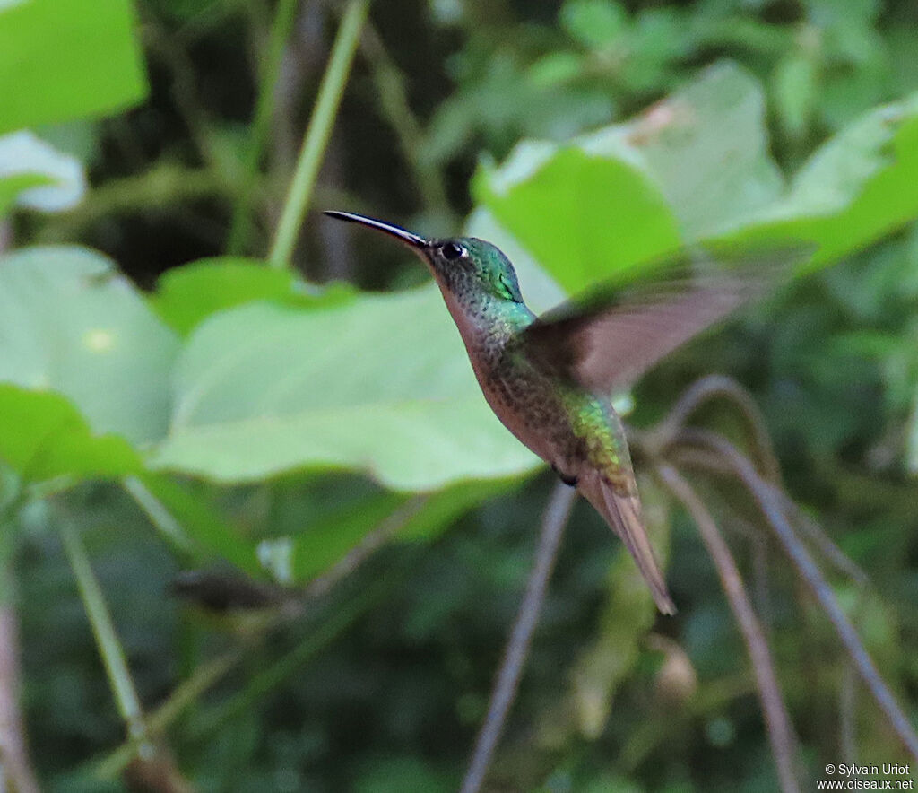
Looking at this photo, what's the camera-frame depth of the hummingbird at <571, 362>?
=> 11.5in
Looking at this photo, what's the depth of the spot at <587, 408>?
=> 12.4in
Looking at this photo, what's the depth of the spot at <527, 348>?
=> 11.3in
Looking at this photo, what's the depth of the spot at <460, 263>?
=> 10.6in
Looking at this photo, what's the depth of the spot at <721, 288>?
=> 10.3in
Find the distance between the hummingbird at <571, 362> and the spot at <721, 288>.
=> 1.5in
